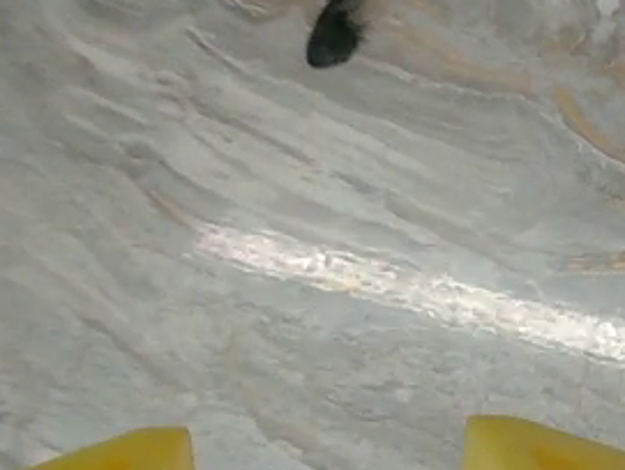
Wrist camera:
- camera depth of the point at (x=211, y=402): 12.4 in
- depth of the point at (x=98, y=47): 11.1 in
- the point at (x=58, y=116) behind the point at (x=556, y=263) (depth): 1.8 in
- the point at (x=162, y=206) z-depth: 11.6 in
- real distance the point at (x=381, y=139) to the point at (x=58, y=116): 4.4 in
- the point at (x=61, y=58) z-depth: 11.4 in
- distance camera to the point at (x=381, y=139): 10.2 in
